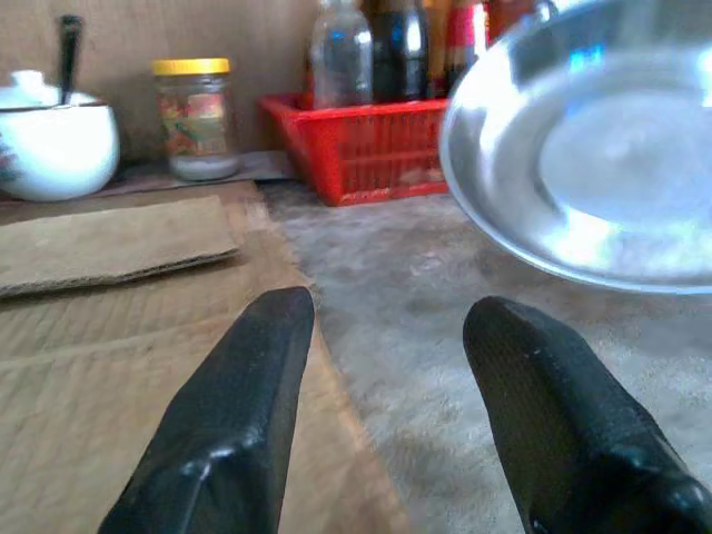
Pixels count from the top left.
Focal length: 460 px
**Question:** Distance of the spot at (7, 412) relative to the steel bowl at (591, 157)?
**Answer:** around 28.6 cm

**Question:** Estimate the distance from the camera to the spot at (582, 17).
**Answer:** around 24.1 cm

**Question:** From where the camera stands, is the steel bowl at (591, 157) or the spot at (48, 167) closer?
**Answer:** the steel bowl at (591, 157)

**Question:** what is distance of the spot at (404, 369) to the camera
**Answer:** around 19.1 cm

**Question:** Which is farther away in this picture, the spot at (313, 245) or the spot at (181, 89)?
**Answer:** the spot at (181, 89)

**Question:** How far into the scene is the spot at (520, 71), counting from the camera?
**Answer:** around 25.3 cm

**Question:** Need depth of the spot at (7, 412) from the camera.
**Answer:** around 16.8 cm

